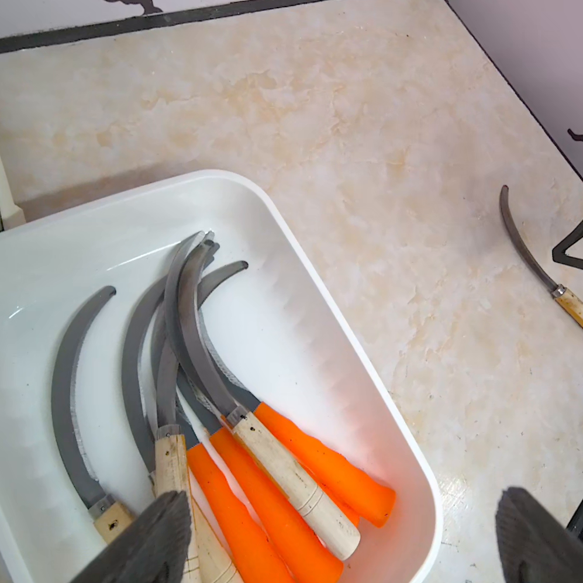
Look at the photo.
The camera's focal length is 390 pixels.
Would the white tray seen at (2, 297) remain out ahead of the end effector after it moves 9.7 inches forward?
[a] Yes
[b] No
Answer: b
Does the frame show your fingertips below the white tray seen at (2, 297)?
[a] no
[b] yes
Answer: b
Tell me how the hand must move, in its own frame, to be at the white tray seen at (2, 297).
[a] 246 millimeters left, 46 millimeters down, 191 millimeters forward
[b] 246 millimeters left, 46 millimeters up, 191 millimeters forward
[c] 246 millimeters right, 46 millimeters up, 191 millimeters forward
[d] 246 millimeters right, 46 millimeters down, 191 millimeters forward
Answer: a
